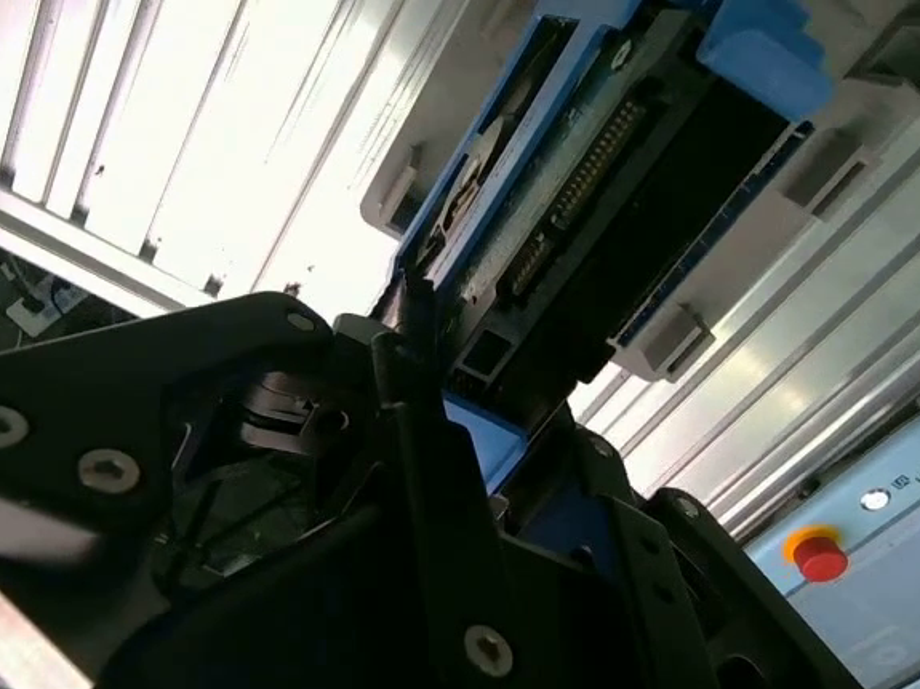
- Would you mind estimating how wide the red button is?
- Around 2.6 centimetres
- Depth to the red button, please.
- Around 40.2 centimetres
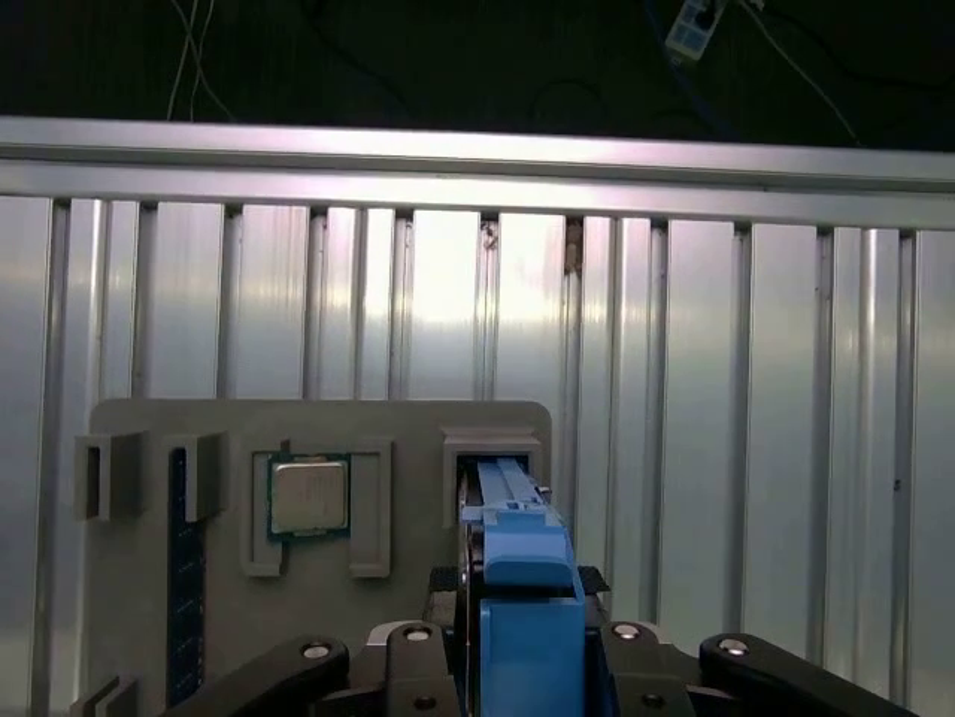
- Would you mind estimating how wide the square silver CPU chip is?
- Around 3.3 centimetres
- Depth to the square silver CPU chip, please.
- Around 25.5 centimetres
